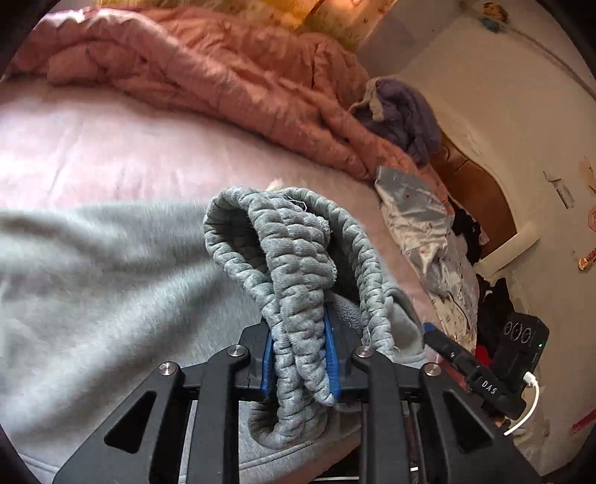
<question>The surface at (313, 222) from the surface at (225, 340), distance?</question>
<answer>approx. 0.121 m</answer>
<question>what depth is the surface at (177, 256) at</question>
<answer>approx. 0.166 m</answer>
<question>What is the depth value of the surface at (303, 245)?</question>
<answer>approx. 0.098 m</answer>
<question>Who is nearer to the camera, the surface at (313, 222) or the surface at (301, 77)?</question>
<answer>the surface at (313, 222)</answer>
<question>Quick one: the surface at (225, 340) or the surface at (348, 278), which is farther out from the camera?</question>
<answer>the surface at (225, 340)</answer>
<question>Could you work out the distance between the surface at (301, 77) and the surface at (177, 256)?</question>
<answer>approx. 0.765 m</answer>
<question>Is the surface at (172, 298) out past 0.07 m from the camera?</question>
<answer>yes</answer>
